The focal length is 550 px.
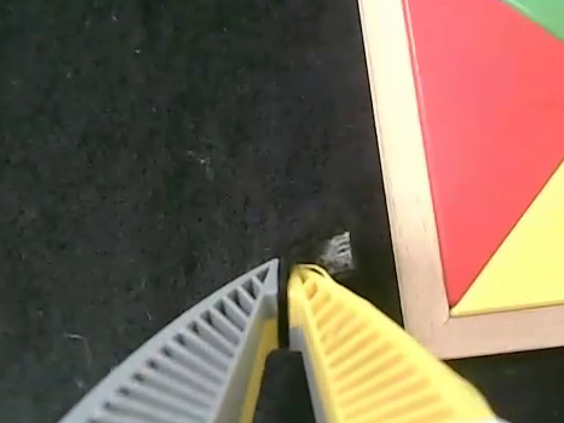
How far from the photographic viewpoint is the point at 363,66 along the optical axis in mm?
142

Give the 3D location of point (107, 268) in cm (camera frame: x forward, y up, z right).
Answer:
(14.5, -1.5, -4.5)

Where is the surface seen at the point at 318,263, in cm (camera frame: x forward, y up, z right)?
(14.0, -1.3, 0.9)

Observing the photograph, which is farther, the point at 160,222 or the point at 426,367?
the point at 160,222

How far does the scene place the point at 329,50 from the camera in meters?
0.144

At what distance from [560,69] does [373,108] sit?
4.6 cm

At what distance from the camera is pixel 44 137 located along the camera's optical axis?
0.150m

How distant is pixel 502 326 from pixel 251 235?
0.065 meters

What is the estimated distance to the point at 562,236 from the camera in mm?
131

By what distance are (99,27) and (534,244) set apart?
0.126 meters

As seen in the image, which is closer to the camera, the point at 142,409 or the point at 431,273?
the point at 142,409

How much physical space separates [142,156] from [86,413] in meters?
0.077

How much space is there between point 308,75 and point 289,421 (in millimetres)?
87

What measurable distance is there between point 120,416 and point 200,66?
9.4cm

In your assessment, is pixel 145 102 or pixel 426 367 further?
pixel 145 102

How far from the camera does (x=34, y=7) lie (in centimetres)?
15.3

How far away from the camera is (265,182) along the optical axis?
143 mm

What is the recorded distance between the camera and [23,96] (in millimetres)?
151

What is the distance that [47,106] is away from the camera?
0.494 feet

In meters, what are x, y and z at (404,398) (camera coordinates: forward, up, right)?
(0.088, -0.029, 0.019)

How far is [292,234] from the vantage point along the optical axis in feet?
0.464
